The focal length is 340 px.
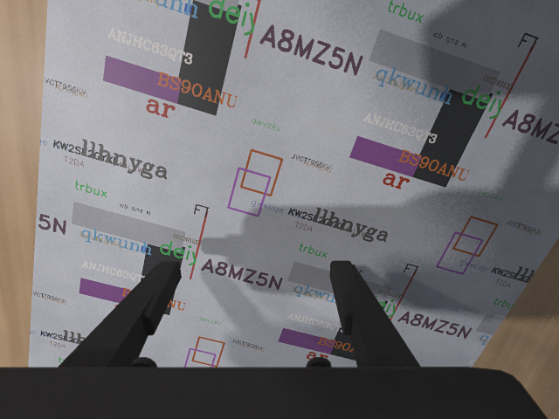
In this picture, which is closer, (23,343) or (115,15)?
(115,15)

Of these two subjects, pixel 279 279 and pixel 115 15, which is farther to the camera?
pixel 279 279

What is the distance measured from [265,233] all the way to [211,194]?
2.7cm

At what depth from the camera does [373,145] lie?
0.418 ft

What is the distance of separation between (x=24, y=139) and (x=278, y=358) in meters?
0.143

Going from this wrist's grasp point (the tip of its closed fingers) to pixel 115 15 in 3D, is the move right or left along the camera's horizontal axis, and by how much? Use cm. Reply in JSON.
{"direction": "left", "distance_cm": 4.5}

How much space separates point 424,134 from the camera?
0.126 meters

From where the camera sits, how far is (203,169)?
0.131m

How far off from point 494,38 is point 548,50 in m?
0.019

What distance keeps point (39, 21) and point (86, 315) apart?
4.73 inches

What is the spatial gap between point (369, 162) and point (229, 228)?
0.203 feet

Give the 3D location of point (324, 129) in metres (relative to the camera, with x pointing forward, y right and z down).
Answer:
(0.125, 0.017, -0.030)

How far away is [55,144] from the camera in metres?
0.127

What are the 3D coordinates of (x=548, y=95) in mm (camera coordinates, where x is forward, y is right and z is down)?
(121, 97, -41)

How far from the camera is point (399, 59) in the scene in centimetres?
11.7

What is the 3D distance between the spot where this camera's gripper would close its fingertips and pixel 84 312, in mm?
90

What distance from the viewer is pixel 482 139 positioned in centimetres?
12.7

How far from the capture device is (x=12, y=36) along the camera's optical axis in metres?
0.114

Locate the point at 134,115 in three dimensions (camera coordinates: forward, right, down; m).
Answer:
(0.123, -0.053, -0.034)

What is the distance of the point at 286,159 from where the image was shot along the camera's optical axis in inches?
5.09

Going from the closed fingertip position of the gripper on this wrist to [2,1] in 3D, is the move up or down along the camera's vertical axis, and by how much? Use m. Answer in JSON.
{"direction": "up", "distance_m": 0.091}

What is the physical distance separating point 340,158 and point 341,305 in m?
0.056

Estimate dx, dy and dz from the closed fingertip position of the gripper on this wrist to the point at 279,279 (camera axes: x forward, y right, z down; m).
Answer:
(0.024, 0.009, 0.009)

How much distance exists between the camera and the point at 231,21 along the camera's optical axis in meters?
0.112
